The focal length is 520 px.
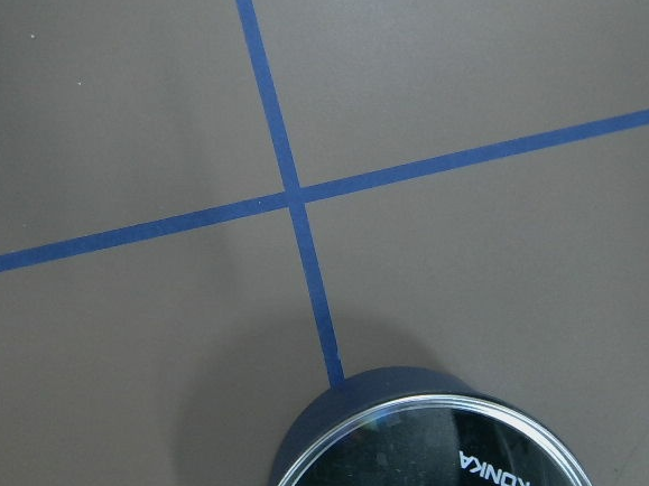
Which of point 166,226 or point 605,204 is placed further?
point 605,204

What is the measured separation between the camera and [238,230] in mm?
325

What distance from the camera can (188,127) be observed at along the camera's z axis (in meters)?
0.32

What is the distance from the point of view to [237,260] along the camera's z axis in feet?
1.06

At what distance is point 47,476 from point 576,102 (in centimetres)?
40.8

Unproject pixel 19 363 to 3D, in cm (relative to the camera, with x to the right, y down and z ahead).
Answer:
(-18.3, 7.2, 31.2)

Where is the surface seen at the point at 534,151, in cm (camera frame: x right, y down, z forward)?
(13.8, -6.0, 34.1)

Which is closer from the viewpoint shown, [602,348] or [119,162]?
[119,162]

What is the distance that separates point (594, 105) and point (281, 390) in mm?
277

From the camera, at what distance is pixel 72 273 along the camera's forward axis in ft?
1.04

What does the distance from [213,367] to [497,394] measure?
0.18m

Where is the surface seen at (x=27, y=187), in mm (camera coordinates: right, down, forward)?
(-180, -34, 315)

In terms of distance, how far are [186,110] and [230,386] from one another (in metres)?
0.17

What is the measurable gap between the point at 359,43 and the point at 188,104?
11.5cm

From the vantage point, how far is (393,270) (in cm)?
33.2

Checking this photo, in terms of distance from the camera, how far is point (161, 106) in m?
0.32

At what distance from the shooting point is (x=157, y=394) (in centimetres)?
31.8

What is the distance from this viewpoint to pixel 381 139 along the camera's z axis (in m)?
0.33

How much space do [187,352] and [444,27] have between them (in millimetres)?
264

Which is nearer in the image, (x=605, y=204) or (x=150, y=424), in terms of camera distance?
(x=150, y=424)

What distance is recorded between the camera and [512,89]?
34.0cm
